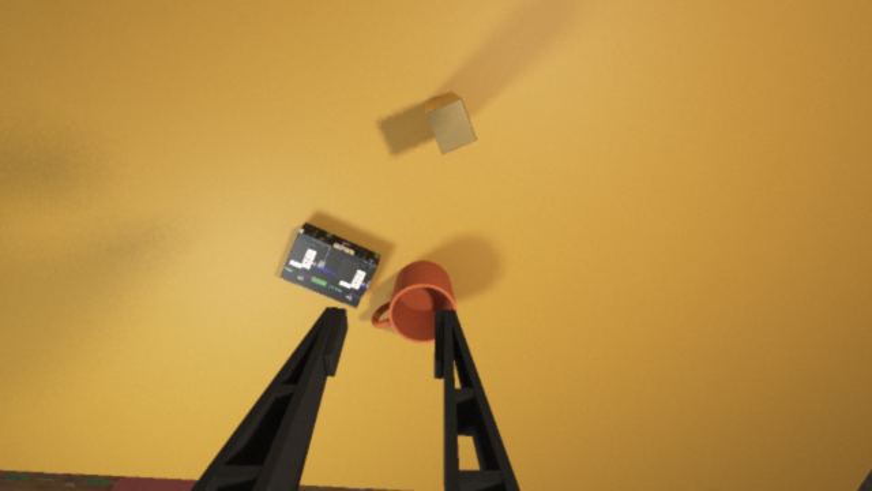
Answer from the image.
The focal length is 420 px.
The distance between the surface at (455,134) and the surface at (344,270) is 24.8 centimeters.
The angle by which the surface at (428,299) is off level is 0 deg.
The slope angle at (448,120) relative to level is 0 deg.
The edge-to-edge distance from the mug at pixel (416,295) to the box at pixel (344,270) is 2.3 centimeters.
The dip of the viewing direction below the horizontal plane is 68 deg.
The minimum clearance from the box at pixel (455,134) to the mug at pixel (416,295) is 16.5 centimeters.
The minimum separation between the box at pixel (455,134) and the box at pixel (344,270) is 17.5 centimeters.
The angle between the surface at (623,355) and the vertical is 90 deg.
